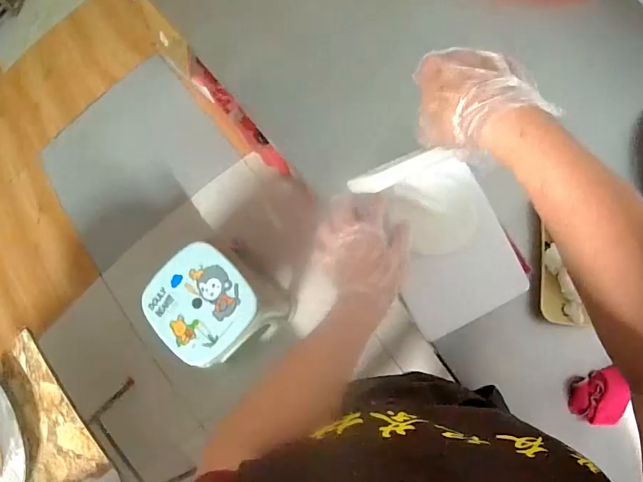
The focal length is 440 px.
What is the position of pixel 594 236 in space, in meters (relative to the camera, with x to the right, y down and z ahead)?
(0.159, -0.009, 0.226)

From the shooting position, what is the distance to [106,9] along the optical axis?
4.824 feet

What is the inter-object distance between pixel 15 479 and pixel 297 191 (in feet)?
3.631

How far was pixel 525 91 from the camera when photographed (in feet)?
0.837

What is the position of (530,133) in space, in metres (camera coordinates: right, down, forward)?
(0.123, -0.070, 0.241)

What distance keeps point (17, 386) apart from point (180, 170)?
83.0cm

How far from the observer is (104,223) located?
4.703ft

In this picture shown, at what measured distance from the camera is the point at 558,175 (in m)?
0.234

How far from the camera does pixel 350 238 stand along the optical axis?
487 millimetres

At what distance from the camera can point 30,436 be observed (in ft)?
2.561

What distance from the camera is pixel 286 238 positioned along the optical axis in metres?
1.315

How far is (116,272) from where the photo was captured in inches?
55.23

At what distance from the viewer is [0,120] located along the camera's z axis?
1508 millimetres

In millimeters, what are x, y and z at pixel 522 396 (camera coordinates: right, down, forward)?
(295, 218, 568)
